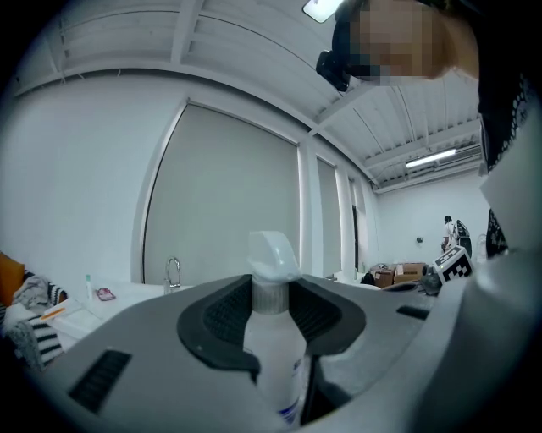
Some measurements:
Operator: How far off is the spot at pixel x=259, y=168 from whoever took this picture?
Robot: 136.1 cm
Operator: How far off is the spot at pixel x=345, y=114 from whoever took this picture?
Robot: 147.9 cm
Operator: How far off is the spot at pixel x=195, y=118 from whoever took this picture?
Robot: 101.0 cm
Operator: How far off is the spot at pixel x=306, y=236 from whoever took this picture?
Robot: 148.0 cm
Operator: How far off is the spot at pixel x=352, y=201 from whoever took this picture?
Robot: 258.1 cm
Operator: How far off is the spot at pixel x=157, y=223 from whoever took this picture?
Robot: 78.8 cm
